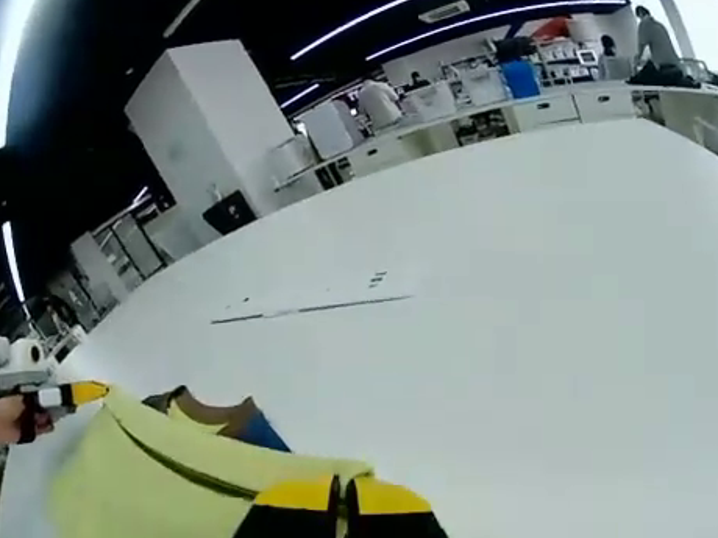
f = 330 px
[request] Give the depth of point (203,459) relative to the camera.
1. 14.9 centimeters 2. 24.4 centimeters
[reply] 1
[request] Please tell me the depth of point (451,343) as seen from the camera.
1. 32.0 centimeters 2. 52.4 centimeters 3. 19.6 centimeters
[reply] 3
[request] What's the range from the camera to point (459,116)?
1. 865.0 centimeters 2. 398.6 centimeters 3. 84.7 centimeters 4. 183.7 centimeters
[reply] 4
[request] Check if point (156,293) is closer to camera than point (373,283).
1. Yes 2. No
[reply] 2
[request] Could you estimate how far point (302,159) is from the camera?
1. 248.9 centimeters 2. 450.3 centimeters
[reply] 1
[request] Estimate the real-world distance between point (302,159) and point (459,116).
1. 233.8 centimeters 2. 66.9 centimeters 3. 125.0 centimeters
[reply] 3
